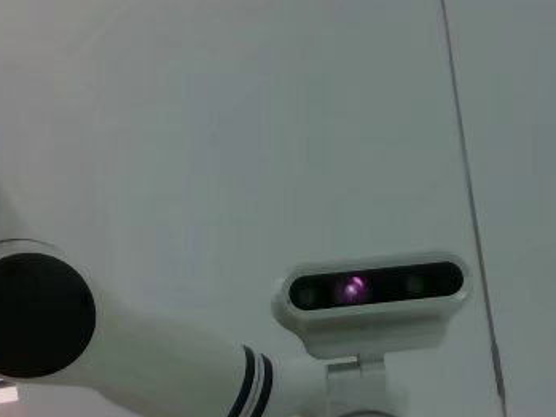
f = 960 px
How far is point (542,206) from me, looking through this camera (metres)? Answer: 0.745 m
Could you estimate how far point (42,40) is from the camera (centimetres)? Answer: 77.2 cm
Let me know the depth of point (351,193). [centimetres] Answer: 75.6 cm
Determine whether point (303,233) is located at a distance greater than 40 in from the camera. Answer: Nope
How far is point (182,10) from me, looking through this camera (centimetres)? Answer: 76.1 cm
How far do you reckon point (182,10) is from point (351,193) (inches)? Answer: 7.5 in
